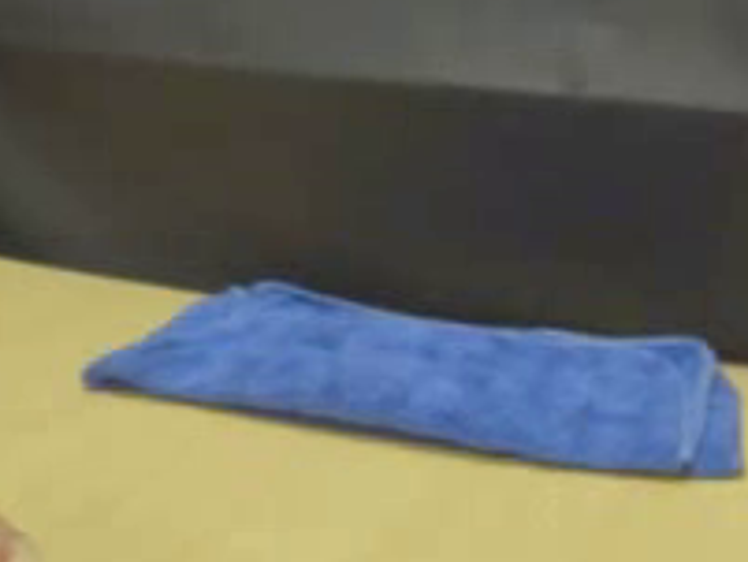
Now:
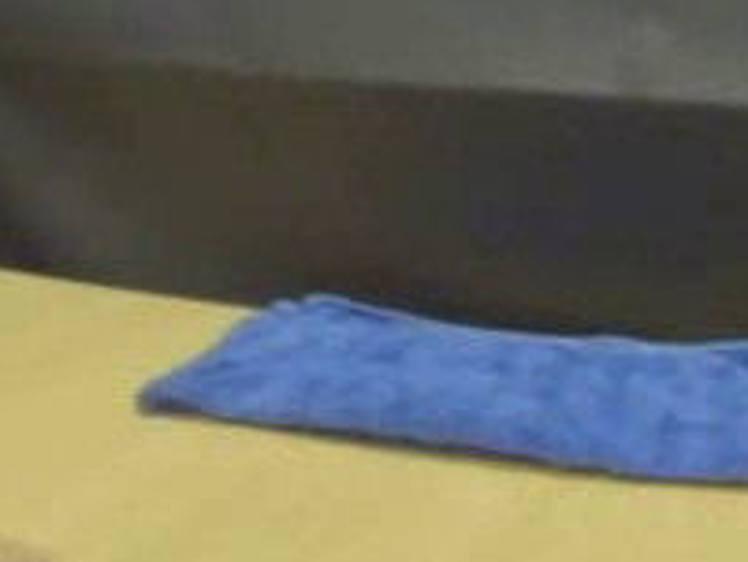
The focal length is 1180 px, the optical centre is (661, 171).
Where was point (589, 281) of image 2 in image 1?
[528, 274]
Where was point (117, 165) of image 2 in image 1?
[82, 154]
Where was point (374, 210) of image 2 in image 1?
[323, 202]
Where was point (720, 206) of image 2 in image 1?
[654, 204]
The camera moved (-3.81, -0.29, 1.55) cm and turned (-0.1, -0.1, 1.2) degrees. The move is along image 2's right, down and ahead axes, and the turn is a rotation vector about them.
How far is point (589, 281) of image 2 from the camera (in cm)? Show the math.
Same point in image 1: (528, 274)
Lens distortion: too large to triangulate
Depth by eye: about 74.9 cm
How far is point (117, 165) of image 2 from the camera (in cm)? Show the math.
Same point in image 1: (82, 154)
Lens distortion: too large to triangulate
Depth by eye: about 83.8 cm
